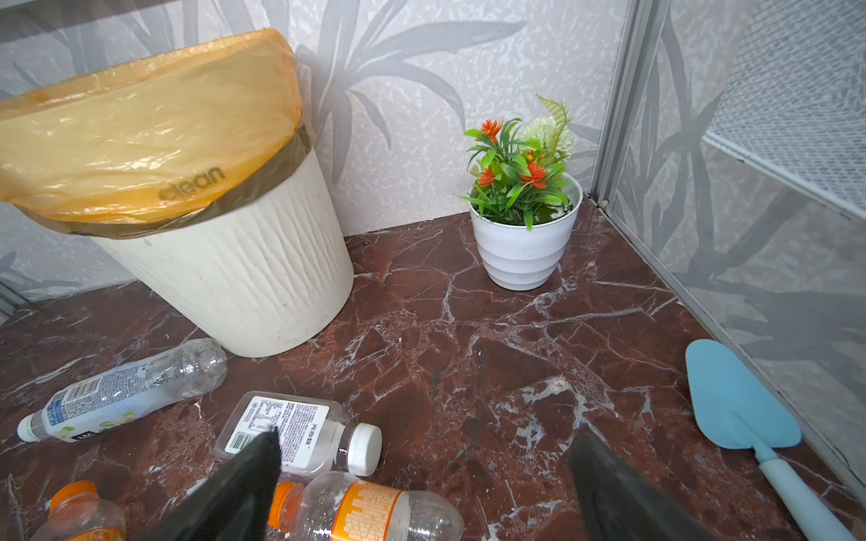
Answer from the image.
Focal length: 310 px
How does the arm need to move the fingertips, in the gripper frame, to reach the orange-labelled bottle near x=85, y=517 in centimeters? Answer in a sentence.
Head 29.3 cm left, 21.3 cm down and 8.9 cm forward.
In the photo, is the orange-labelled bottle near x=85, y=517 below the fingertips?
Yes.
